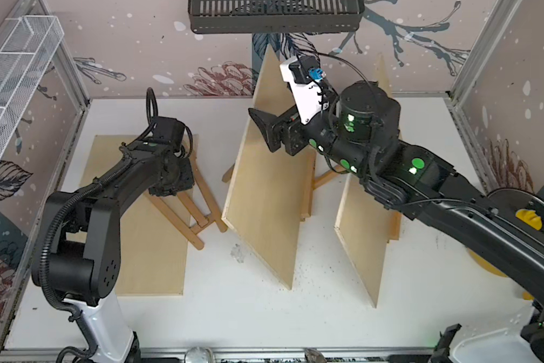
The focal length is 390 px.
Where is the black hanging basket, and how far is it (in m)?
(215, 7), 0.949 m
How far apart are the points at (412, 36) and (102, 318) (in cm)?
102.6
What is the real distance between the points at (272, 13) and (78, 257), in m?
0.79
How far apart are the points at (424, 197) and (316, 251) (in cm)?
49.6
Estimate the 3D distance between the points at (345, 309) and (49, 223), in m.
0.62
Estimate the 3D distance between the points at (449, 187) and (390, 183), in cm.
7.0
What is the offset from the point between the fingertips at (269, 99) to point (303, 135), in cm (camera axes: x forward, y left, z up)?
-7.6, -4.7, -5.9
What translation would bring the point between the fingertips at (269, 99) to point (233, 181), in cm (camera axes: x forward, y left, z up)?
1.2, 5.9, -13.9
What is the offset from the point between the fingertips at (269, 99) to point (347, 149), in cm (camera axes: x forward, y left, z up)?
-12.6, -9.9, -7.8
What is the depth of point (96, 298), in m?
0.49
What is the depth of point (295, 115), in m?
0.56
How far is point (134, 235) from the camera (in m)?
0.94
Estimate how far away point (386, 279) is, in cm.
82.3
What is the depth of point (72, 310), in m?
0.52
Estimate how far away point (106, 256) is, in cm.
49.5
